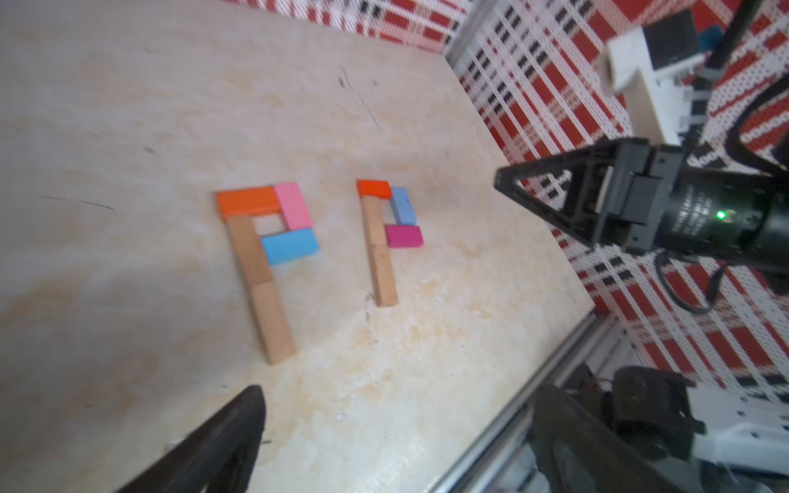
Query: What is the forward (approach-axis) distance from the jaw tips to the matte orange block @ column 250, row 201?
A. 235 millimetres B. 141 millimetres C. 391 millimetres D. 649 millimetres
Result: A
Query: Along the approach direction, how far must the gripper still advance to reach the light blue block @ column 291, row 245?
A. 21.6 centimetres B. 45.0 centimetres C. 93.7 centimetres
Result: A
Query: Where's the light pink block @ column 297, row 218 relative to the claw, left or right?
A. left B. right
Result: A
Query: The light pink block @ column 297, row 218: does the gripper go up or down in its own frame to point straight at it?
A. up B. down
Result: B
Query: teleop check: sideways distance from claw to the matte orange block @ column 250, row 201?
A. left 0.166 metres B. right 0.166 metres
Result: A
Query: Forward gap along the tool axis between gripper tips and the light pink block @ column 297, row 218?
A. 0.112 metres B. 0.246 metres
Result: B
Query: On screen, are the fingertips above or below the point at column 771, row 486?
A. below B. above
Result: B
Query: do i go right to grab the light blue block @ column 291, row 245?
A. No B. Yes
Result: A
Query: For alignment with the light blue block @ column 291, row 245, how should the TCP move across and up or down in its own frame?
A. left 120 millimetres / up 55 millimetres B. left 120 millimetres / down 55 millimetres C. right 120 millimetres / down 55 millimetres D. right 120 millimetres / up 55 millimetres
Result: B
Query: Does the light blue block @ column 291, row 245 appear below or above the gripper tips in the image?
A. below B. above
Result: B
